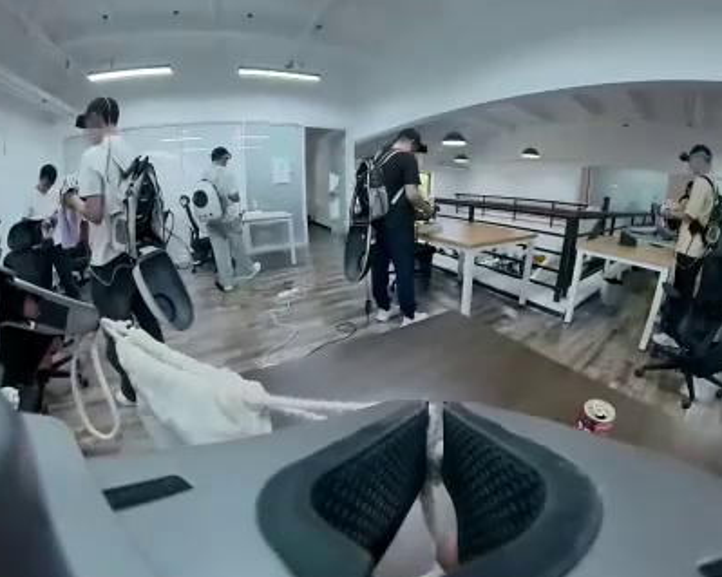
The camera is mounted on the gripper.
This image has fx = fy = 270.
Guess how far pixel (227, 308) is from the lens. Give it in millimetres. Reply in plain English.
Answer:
Pixel (227, 308) is at a depth of 2831 millimetres.
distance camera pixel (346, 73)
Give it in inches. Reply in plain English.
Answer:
In this image, the depth of pixel (346, 73) is roughly 175.5 inches.
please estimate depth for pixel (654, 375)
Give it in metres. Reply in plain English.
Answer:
The estimated depth of pixel (654, 375) from the camera is 1.138 metres.
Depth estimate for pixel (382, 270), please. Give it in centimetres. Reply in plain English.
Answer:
Relative to the camera, pixel (382, 270) sits at a depth of 224.7 centimetres.
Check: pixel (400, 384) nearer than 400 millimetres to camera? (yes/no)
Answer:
no
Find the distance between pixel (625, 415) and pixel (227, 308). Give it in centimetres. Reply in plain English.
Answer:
In the real scene, pixel (625, 415) and pixel (227, 308) are separated by 310.6 centimetres, point to point.
